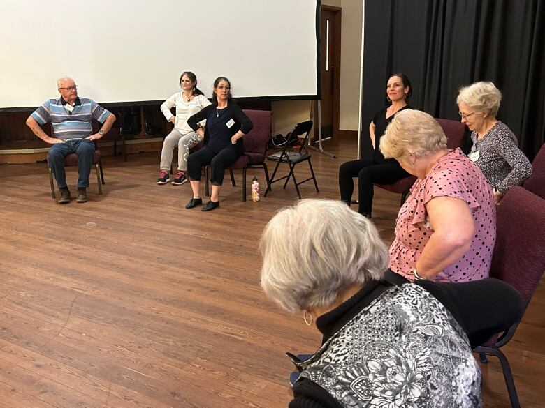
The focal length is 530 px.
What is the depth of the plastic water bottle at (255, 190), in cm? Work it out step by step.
Edges: (255, 176), (255, 202)
True span ≈ 25.5 cm
Span in pixels = 202 - 176 = 26 px
Distance = focal length · true span / span in pixels = 530 · 25.5 / 26 = 519.8 cm
